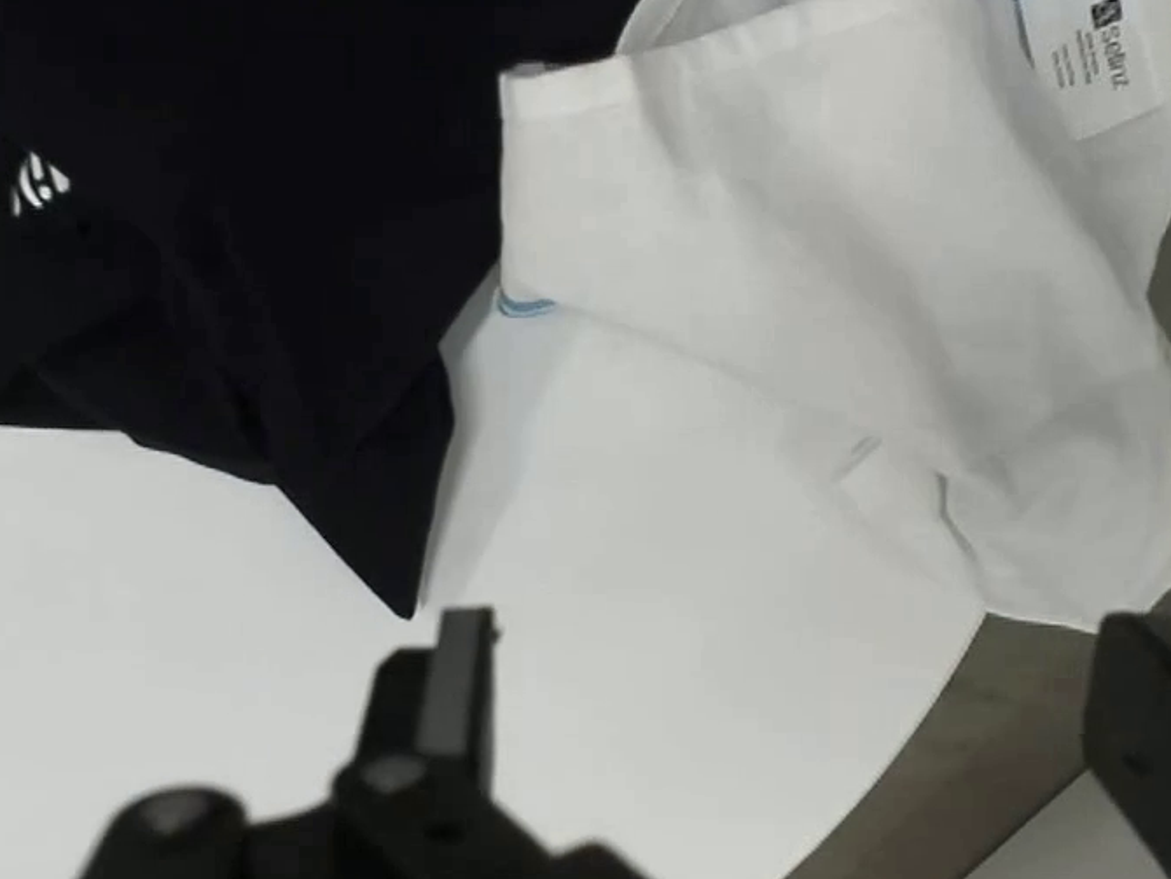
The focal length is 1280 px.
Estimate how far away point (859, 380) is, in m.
0.456
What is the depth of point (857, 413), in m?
0.462
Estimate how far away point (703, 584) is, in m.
0.513
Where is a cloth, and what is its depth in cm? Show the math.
Position in the image: (818, 198)
Edge pixels: (502, 259), (1152, 262)
Apparent size = √((1152 - 502)² + (262 - 259)²) = 650 px
Physical size ≈ 22.3 cm
Depth = focal length × physical size / apparent size = 1280 × 22.3 / 650 = 43.9 cm
